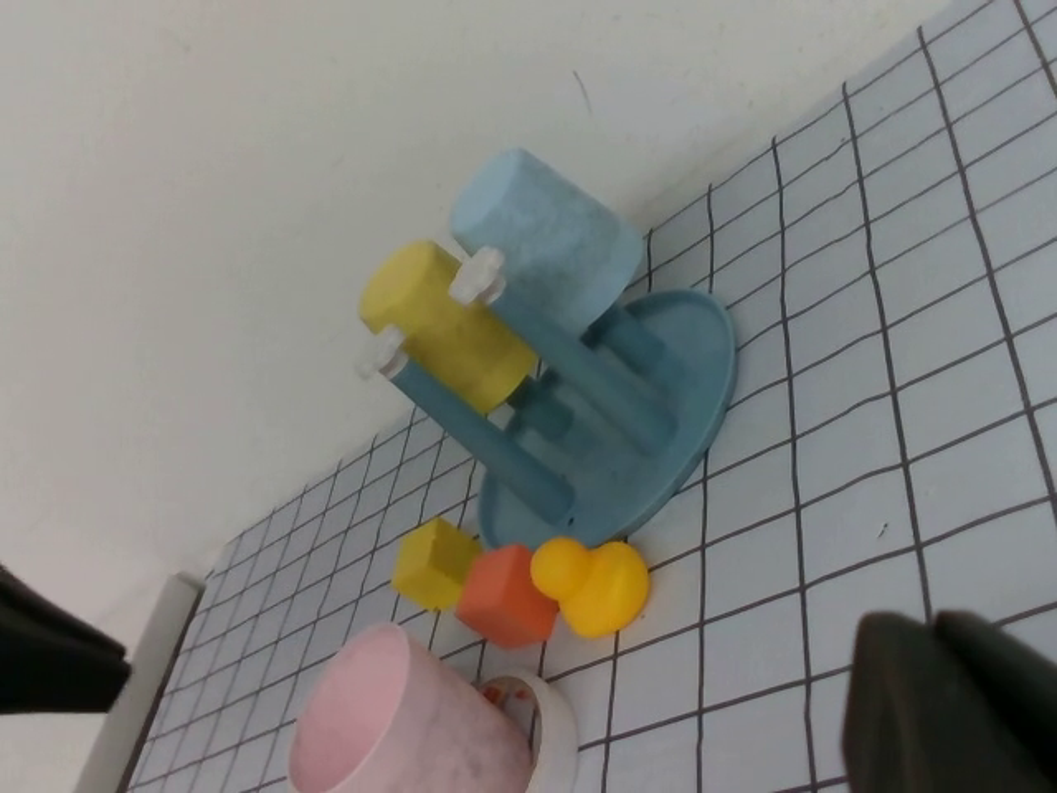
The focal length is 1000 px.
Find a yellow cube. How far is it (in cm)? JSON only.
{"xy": [435, 560], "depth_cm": 56.3}
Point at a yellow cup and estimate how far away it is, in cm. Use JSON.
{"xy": [456, 342], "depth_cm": 53.8}
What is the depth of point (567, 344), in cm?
45.4
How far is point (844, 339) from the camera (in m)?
0.427
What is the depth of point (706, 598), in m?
0.398
